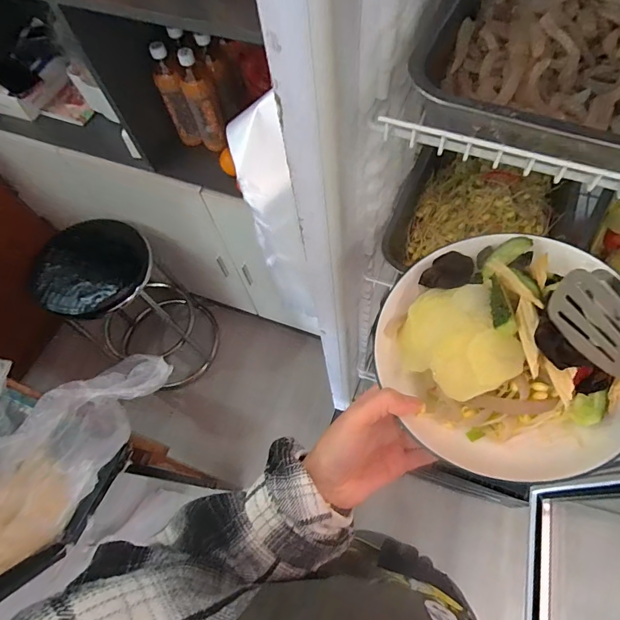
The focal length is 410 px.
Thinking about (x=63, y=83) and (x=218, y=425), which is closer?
(x=63, y=83)

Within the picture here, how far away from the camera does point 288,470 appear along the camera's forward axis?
0.30m

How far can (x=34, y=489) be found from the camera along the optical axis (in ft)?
1.92

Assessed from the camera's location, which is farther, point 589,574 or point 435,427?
point 589,574

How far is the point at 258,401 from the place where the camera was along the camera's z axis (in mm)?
1494

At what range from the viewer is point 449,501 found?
126.5 centimetres

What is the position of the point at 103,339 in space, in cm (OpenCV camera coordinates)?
(-72.6, 10.8, 149.7)

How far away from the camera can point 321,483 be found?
12.18 inches

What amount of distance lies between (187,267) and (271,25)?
4.453 feet

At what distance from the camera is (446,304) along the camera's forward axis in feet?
1.04

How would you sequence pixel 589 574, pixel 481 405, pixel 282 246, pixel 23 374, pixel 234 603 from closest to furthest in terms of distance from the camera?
pixel 234 603
pixel 481 405
pixel 282 246
pixel 589 574
pixel 23 374

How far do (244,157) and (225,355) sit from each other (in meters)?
1.17

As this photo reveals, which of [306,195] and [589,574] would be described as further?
[589,574]

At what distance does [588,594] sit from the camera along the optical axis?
1.09 m

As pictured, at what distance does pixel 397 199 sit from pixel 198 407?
3.883 feet

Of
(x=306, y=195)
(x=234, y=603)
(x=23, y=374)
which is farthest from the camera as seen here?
(x=23, y=374)

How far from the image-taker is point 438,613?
297mm

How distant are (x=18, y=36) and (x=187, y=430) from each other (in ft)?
3.87

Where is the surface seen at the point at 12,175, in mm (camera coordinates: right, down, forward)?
(-954, -429, 1420)

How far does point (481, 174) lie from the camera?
545mm

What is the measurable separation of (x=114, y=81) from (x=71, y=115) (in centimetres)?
35.1

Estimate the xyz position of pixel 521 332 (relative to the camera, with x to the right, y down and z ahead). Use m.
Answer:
(0.150, 0.016, 0.278)

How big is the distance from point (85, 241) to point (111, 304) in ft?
0.63
